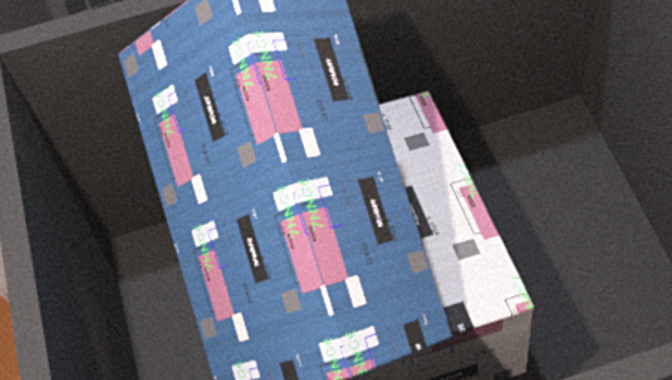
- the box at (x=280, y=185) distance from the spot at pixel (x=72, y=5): 477 millimetres
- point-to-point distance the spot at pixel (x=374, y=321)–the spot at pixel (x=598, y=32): 345 millimetres
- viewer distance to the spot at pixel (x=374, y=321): 450 millimetres
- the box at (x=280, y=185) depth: 448 millimetres
